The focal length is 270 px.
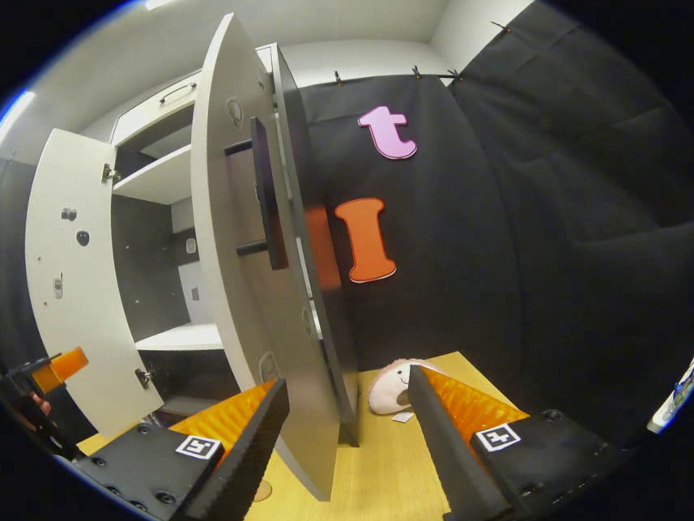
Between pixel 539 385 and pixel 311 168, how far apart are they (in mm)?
1207

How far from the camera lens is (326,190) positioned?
88.1 centimetres

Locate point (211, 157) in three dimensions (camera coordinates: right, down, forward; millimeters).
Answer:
(-104, -91, 166)

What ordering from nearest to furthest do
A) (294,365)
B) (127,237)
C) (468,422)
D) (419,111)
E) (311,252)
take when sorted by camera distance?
(468,422) < (294,365) < (311,252) < (127,237) < (419,111)

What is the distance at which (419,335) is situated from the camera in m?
0.890

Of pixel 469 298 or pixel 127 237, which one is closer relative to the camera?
pixel 127 237

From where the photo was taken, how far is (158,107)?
417mm

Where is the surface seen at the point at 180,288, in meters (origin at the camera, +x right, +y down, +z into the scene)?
(-0.558, 0.105, 0.735)

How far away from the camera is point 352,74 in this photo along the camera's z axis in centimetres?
110.0

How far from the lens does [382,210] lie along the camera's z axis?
880mm

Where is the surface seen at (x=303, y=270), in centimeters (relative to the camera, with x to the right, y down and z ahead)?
(-7.1, 1.8, 41.7)

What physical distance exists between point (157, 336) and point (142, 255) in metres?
0.263

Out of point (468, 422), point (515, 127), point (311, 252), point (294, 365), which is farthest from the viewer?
point (515, 127)

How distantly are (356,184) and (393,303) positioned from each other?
492 millimetres

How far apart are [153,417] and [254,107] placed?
868 mm

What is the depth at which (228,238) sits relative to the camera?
0.183 metres

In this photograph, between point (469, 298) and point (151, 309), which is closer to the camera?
point (151, 309)

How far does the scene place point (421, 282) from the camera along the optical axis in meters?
0.881

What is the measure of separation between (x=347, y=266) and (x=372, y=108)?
2.423ft

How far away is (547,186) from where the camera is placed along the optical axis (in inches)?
25.46

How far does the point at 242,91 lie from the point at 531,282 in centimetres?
102.9

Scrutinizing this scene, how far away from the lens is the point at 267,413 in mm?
100

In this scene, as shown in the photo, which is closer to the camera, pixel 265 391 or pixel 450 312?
pixel 265 391
